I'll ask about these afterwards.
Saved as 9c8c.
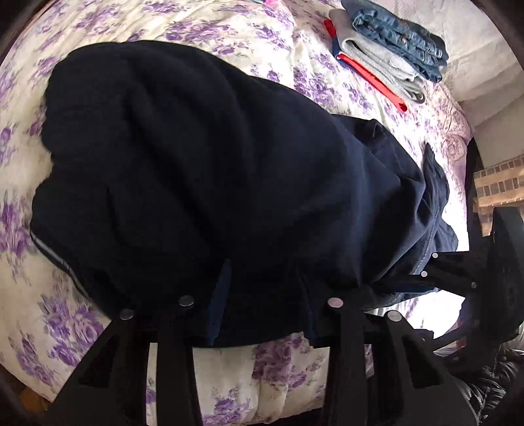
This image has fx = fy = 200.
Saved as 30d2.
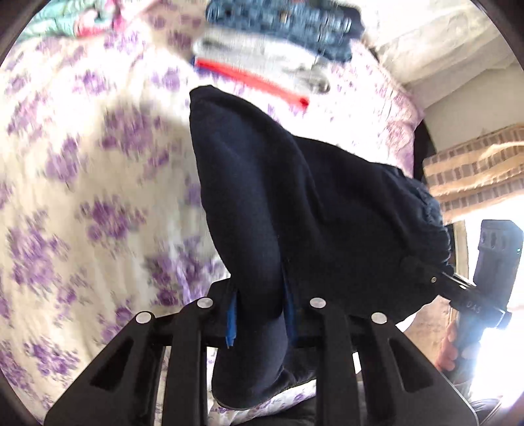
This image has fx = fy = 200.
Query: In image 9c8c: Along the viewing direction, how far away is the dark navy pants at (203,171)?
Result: Approx. 9.4 cm.
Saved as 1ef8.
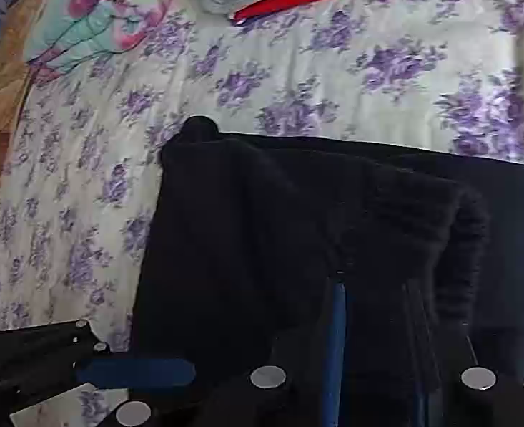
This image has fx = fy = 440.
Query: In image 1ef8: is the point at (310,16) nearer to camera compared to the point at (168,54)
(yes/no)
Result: Yes.
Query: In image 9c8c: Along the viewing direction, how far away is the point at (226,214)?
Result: Approx. 10.2 cm.
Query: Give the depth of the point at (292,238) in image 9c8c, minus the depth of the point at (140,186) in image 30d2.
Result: -4.4 cm.
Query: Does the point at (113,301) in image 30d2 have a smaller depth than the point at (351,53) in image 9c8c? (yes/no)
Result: Yes.
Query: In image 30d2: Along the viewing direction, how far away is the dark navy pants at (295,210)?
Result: Approx. 11.8 cm.
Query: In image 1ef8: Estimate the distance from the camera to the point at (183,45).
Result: Approx. 49.0 cm.
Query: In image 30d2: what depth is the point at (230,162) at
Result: Approx. 10.3 cm.
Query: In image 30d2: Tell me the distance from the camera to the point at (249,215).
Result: Approx. 10.0 cm.
